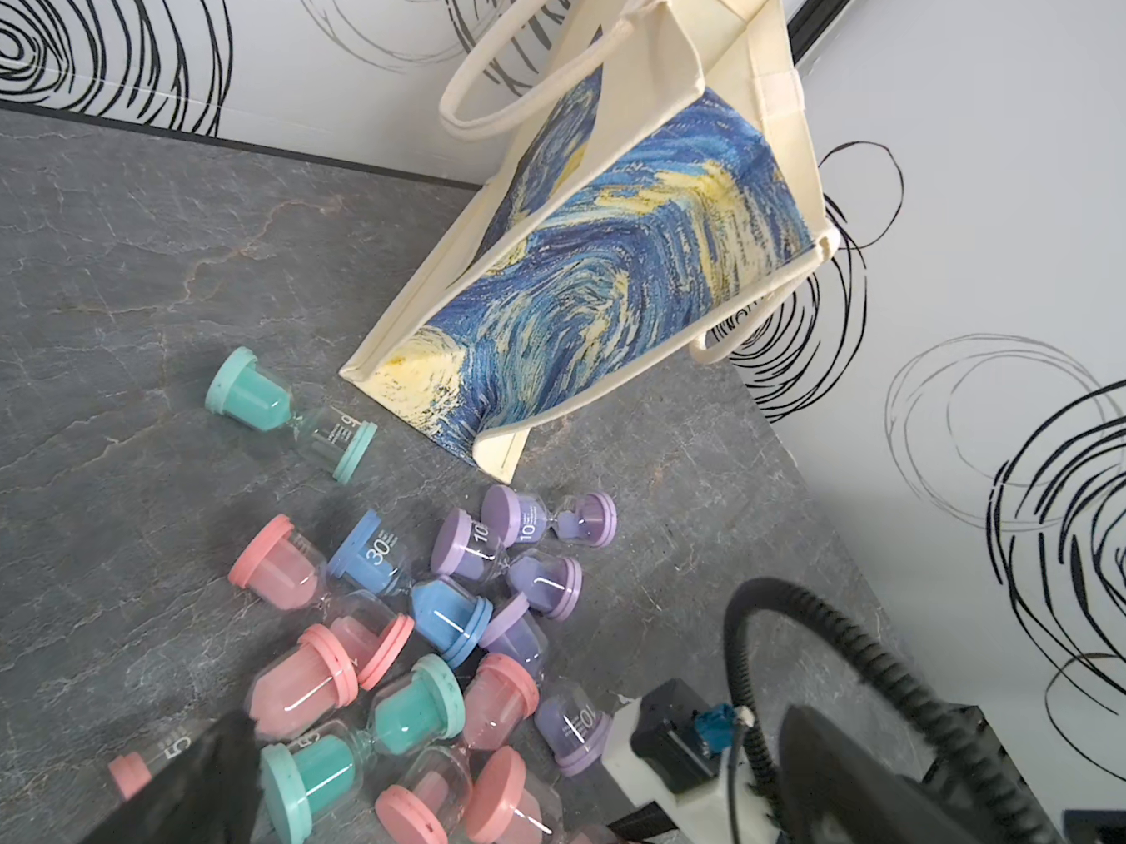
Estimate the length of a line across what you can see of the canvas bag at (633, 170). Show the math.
True size ≈ 43.2 cm
Edge pixels: (405, 421), (782, 8)
Size in the image = √((782 − 405)² + (421 − 8)²) = 559 px
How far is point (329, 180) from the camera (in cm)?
54.2
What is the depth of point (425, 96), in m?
0.586
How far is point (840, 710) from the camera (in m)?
0.526
